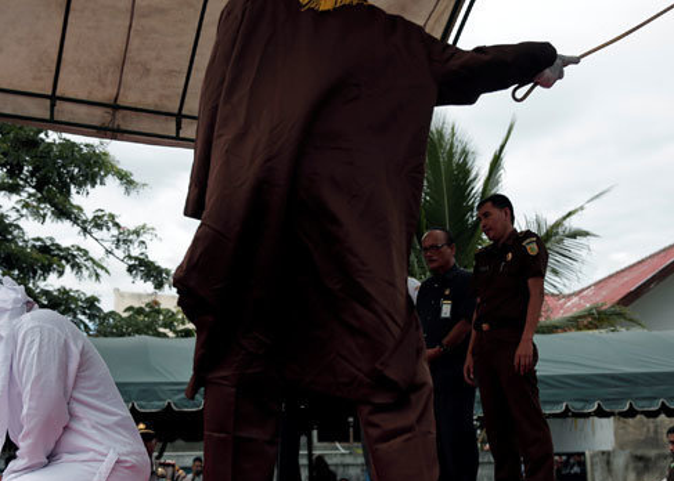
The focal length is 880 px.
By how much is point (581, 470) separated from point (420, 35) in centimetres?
1589

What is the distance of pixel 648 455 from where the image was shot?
1786 centimetres

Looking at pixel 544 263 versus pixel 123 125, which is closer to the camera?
pixel 544 263

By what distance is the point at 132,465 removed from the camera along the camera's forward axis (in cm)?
349

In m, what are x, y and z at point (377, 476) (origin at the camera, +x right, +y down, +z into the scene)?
(0.11, 0.62, 2.32)

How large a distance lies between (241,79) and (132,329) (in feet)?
47.8

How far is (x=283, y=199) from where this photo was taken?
240 cm

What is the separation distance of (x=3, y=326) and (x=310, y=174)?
5.84 feet

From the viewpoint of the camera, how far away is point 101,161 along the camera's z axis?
624 inches

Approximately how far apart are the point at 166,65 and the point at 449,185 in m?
10.4

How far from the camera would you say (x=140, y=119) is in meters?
6.39

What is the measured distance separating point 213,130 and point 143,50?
3869 millimetres

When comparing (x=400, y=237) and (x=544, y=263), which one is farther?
(x=544, y=263)

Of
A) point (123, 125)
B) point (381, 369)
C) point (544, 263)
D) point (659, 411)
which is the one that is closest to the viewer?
point (381, 369)

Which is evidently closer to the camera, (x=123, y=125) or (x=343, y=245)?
(x=343, y=245)

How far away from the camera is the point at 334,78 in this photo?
2.54m

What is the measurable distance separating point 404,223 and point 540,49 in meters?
0.72

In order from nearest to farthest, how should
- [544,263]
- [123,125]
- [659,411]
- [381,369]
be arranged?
[381,369] → [544,263] → [123,125] → [659,411]

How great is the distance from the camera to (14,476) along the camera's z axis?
338cm

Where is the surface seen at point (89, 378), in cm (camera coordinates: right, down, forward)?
(-101, 56, 357)

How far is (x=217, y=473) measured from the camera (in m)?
2.38

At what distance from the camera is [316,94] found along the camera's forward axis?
2498 millimetres

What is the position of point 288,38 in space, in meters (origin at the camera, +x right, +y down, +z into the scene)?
(-0.14, -0.60, 2.60)
